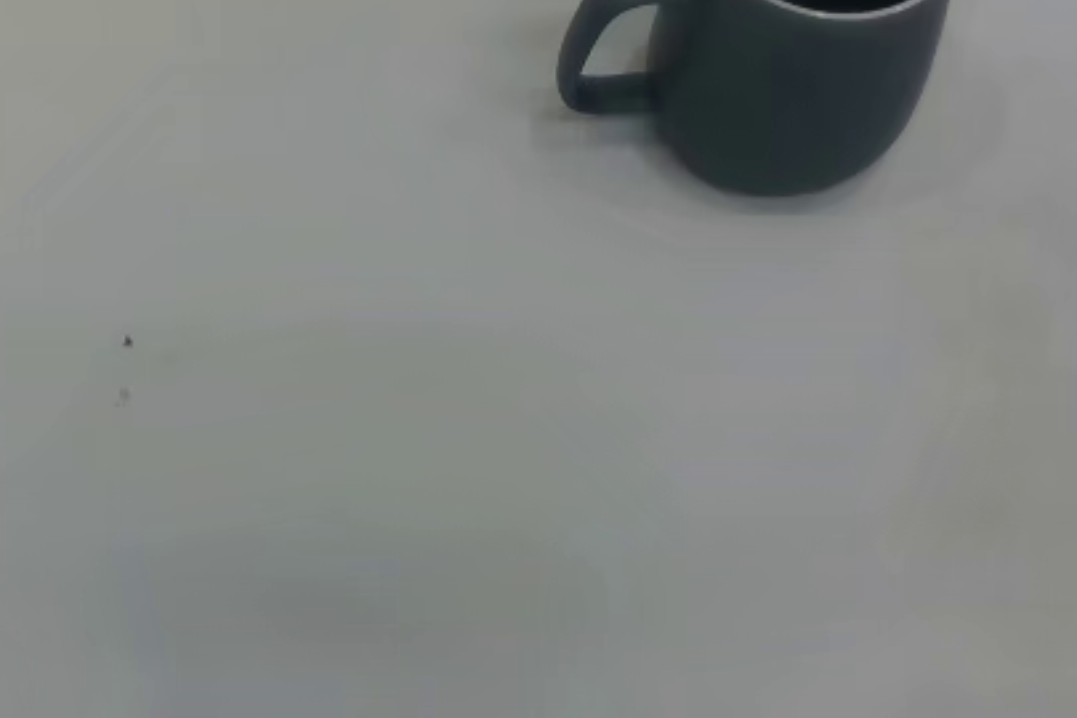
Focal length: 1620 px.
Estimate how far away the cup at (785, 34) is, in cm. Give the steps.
Actual span ≈ 11.6 cm
Edges: (567, 34), (937, 34)
Span in the image = 937 - 567 = 370 px
Depth = focal length × actual span / span in the image = 1620 × 11.6 / 370 = 50.8 cm
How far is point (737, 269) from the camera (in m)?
0.559
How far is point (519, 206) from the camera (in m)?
0.572
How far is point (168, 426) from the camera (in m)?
0.533
